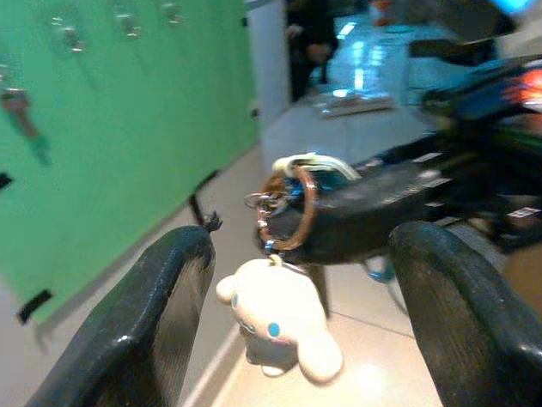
Input: Tell me the distance between the camera and point (154, 306). Answer in inches.
Output: 2.5
Input: Which is the closer of the two, point (183, 236) or the keys located at (287, 207)?
Output: point (183, 236)
Input: how far the small white plush charm located at (280, 330) from point (429, 198)
Answer in inches.
Output: 2.8
Input: The small white plush charm located at (280, 330) is it farther from camera than point (433, 349)?
Output: yes
Input: Is it more than 3 inches from the camera to point (293, 315)?
Output: yes
Input: What's the z-distance of point (485, 110) from the camera? Answer in inches.
Output: 4.6
